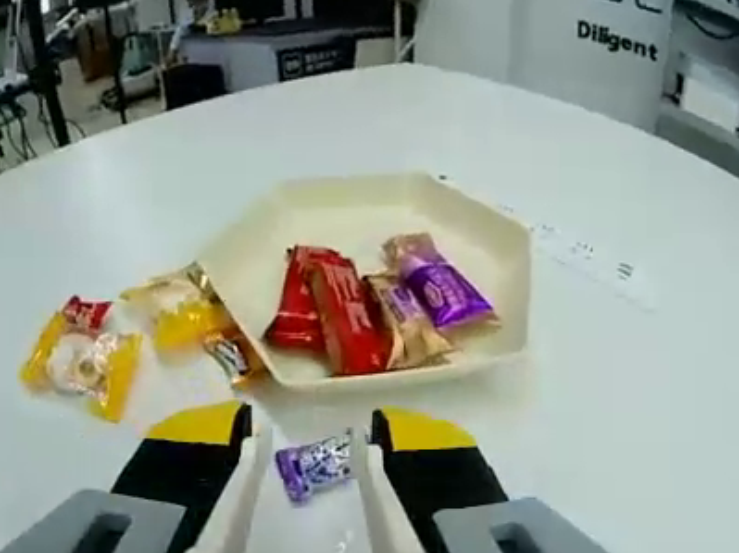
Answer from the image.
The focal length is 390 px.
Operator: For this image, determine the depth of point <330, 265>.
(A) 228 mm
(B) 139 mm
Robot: A
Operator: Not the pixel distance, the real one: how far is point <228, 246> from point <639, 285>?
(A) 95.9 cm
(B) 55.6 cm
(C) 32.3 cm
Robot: C
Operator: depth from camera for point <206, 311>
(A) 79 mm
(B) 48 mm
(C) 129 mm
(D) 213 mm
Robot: D
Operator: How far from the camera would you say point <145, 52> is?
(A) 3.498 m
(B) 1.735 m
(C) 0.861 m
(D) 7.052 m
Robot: A
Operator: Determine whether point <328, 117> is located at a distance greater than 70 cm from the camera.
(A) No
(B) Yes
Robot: A
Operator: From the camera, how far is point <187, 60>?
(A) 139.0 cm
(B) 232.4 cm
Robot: B
